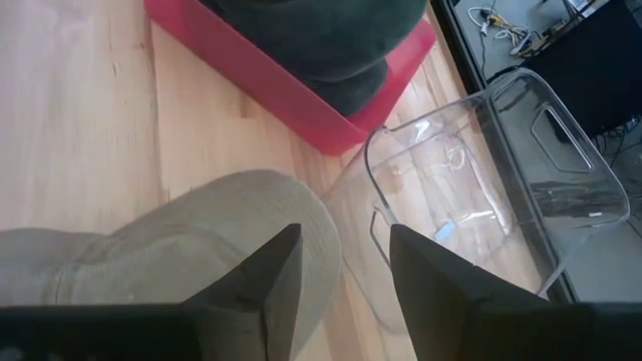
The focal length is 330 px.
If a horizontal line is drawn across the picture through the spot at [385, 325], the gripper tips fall above it.
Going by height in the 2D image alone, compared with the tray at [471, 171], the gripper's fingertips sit lower.
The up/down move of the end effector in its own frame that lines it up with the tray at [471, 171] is 7.1 centimetres down.
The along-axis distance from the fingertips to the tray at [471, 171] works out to 28.0 centimetres.
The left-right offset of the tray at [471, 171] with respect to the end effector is 17.5 centimetres to the right.
